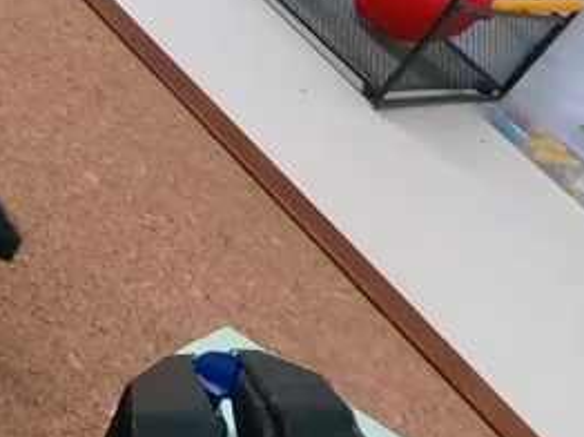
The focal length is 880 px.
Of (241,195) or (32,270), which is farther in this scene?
(241,195)

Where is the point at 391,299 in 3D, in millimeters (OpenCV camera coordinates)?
(36, 31, 338)

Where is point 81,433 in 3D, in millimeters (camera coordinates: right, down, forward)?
(-50, 51, 200)

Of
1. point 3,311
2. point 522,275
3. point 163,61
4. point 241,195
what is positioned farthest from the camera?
point 522,275

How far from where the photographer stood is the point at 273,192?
1.140ft

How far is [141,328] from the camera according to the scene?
0.24m

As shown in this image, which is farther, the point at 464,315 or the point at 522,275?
the point at 522,275

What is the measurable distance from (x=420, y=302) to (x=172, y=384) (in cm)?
29.6

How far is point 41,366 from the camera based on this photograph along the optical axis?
208mm

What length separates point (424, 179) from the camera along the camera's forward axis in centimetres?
47.7

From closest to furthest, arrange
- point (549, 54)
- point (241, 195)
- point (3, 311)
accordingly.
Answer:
point (3, 311), point (241, 195), point (549, 54)

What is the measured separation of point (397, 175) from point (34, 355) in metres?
0.28

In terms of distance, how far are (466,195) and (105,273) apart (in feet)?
0.94

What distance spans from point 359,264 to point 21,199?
0.14m

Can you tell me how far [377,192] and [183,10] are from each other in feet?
0.46

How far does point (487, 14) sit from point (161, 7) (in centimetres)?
19.2

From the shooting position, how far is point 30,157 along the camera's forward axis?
271mm

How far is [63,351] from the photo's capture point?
0.708 feet

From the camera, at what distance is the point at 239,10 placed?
0.51m

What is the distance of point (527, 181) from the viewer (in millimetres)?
567

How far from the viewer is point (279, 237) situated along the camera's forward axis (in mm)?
327

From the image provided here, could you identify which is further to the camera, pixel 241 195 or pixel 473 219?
pixel 473 219

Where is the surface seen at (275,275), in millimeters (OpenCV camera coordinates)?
(-6, 20, 306)
